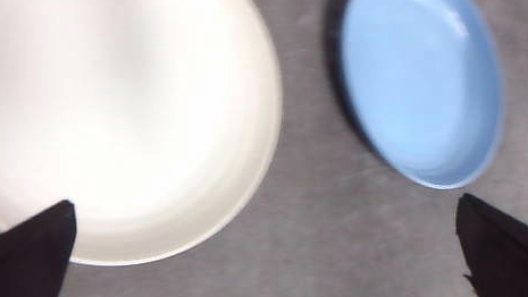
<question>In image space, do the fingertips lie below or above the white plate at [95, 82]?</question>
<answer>below</answer>
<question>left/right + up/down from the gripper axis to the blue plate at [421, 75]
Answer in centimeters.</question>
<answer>right: 13.7, down: 8.1</answer>
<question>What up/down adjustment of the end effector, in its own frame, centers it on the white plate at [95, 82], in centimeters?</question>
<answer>down: 3.3</answer>
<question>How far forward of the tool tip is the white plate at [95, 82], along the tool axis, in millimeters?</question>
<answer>183</answer>
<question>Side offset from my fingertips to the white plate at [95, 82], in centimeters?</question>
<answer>left: 10.4</answer>
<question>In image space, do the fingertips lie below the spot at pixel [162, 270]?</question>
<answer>no</answer>
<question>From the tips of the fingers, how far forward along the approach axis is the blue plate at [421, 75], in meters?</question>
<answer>0.335</answer>
